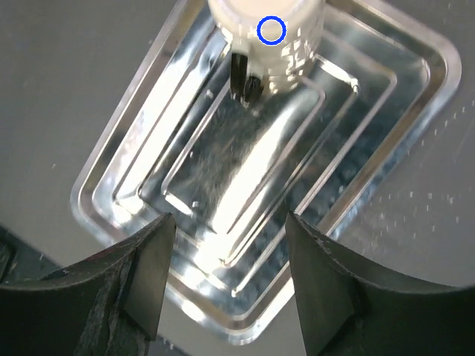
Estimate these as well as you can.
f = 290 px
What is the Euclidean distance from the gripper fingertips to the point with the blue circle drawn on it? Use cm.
13.1

